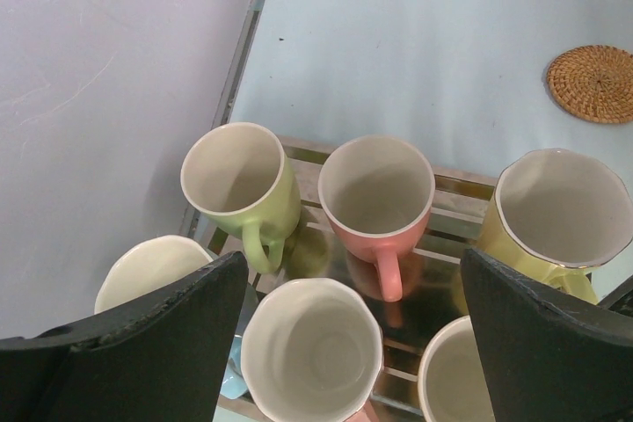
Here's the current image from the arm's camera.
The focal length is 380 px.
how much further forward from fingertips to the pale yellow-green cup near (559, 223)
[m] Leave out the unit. 0.088
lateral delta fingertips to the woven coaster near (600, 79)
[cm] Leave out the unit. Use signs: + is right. 26.6
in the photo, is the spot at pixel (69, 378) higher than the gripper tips no
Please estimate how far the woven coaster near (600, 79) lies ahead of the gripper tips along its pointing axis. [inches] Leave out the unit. 11.3
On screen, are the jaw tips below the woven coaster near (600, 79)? yes
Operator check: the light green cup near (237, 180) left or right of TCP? left
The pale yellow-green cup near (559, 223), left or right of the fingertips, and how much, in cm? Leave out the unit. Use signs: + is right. 15.0
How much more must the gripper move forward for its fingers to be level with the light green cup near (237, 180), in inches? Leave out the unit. 6.2
